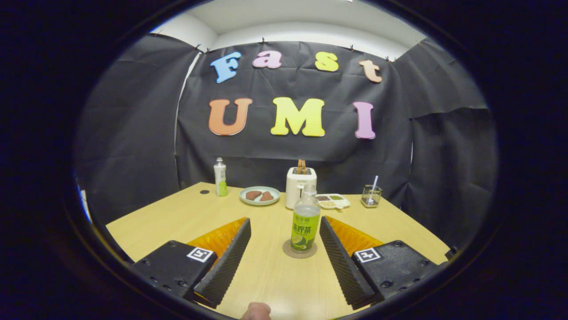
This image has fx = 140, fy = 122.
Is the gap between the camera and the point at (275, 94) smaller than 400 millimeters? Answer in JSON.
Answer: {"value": false}
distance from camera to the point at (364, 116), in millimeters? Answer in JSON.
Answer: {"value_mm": 873}
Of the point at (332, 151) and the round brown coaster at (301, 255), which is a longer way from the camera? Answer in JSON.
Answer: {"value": "point at (332, 151)"}
